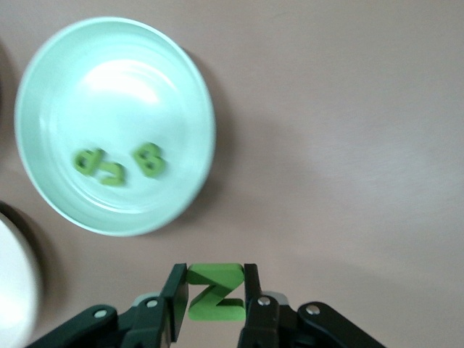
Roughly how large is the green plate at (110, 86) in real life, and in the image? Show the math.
True span ≈ 19.5 cm
Edge pixels: (115, 18), (115, 235)
Apparent span = 235 − 18 = 217 px
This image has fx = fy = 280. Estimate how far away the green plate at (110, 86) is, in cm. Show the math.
Depth = focal length × true span ÷ apparent span = 280 × 19.5 ÷ 217 = 25.2 cm
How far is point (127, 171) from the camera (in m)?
0.28
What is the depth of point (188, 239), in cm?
28.5
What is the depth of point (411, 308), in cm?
25.6
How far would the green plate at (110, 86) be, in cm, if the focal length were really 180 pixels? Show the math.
Depth = focal length × true span ÷ apparent span = 180 × 19.5 ÷ 217 = 16.2 cm
